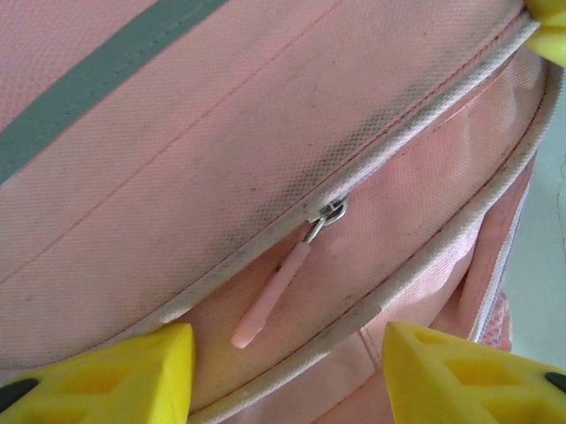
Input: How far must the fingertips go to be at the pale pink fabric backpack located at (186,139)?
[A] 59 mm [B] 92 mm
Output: [A] 59 mm
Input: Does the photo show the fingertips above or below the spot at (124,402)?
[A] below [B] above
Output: [B] above
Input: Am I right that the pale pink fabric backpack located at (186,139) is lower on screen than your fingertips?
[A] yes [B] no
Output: [B] no
